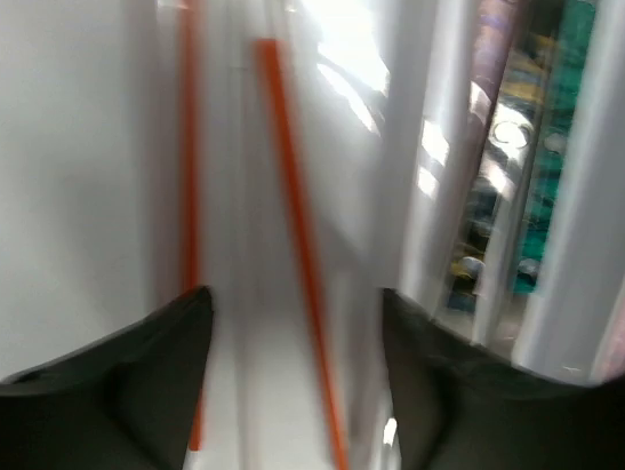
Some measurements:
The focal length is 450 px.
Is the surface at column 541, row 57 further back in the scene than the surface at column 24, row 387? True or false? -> True
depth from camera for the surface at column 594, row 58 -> 0.152 metres
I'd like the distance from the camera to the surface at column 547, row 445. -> 0.047 metres
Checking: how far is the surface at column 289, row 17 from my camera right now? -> 0.140 metres
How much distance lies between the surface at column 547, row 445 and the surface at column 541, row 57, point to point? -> 0.133 metres
